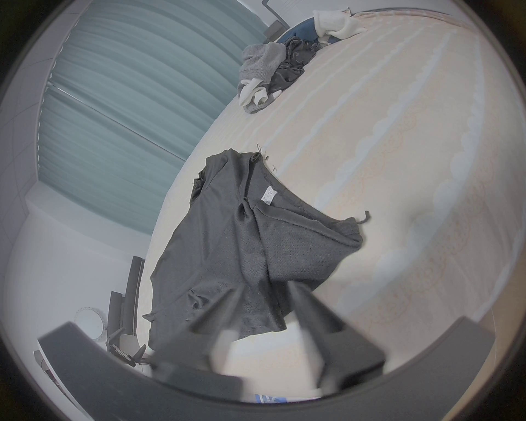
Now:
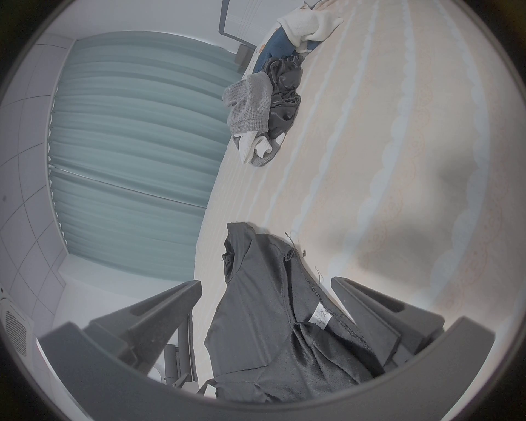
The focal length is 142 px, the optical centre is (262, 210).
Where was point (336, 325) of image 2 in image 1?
[279, 198]
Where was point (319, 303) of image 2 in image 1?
[268, 187]
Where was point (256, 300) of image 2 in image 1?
[214, 207]
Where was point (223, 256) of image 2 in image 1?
[195, 180]
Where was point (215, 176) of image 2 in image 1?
[205, 133]
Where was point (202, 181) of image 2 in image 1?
[191, 134]
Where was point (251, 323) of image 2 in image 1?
[203, 229]
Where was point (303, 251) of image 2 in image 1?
[266, 156]
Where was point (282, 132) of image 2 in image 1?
[280, 89]
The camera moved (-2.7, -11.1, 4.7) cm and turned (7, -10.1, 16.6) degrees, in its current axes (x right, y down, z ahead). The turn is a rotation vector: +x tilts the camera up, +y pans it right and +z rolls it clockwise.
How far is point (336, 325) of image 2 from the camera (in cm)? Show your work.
In image 1: (279, 198)
Lens distortion: too large to triangulate
Estimated depth ≈ 10.1 cm
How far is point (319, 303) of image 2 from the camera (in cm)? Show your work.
In image 1: (268, 187)
Lens distortion: too large to triangulate
Estimated depth ≈ 12.5 cm
